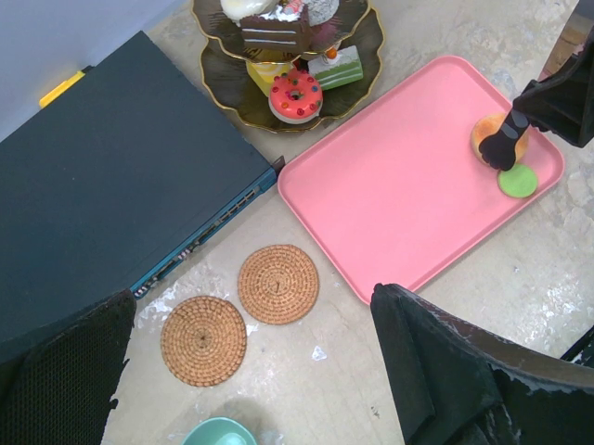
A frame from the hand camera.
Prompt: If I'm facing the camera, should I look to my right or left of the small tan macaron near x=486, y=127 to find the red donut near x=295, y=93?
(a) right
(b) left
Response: (a)

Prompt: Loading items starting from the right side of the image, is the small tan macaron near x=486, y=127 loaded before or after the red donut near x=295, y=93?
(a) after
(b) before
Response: (b)

